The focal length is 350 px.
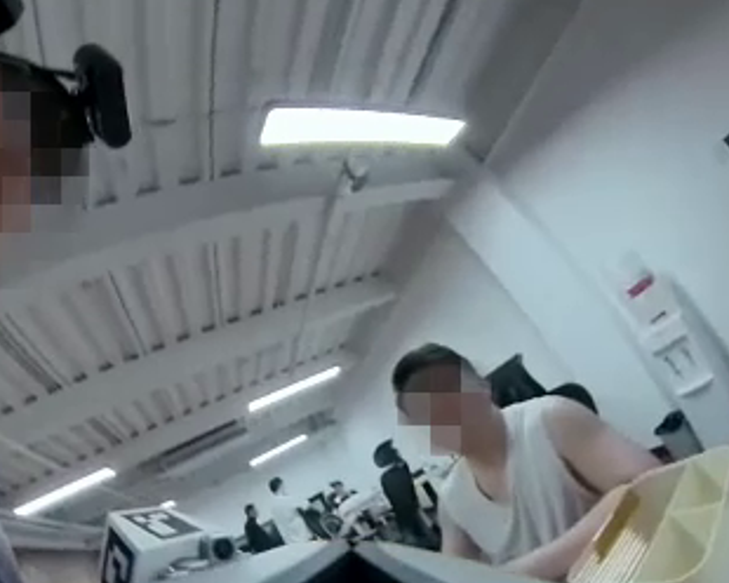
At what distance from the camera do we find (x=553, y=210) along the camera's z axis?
250.6 cm

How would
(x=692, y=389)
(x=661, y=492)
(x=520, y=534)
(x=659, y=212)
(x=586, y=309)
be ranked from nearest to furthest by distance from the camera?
(x=661, y=492), (x=520, y=534), (x=692, y=389), (x=659, y=212), (x=586, y=309)

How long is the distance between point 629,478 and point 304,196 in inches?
93.36

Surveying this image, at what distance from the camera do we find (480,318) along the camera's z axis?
3244 millimetres

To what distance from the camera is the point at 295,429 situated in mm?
4312

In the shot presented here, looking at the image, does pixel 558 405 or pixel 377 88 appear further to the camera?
pixel 377 88

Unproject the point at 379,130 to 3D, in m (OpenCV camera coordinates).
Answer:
(0.081, -0.860, 1.887)

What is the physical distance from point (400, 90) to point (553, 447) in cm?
254.8

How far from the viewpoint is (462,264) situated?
3.376 m

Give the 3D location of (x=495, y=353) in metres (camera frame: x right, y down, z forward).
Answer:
(1.207, 0.544, 3.132)

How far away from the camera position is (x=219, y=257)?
2.718 m

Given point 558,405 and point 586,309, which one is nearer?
point 558,405

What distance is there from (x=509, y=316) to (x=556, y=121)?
1588 millimetres

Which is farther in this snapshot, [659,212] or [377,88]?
[377,88]

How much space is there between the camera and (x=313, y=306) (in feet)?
12.415

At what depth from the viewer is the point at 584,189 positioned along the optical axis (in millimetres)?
2299

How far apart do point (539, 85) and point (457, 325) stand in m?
2.197

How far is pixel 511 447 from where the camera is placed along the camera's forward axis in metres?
0.669

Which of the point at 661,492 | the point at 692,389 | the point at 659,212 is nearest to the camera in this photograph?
the point at 661,492

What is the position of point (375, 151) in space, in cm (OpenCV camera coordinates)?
(8.5, -113.2, 288.2)

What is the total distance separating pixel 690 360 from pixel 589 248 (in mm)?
1015

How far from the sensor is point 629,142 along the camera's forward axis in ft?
6.578

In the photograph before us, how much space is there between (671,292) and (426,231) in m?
2.292
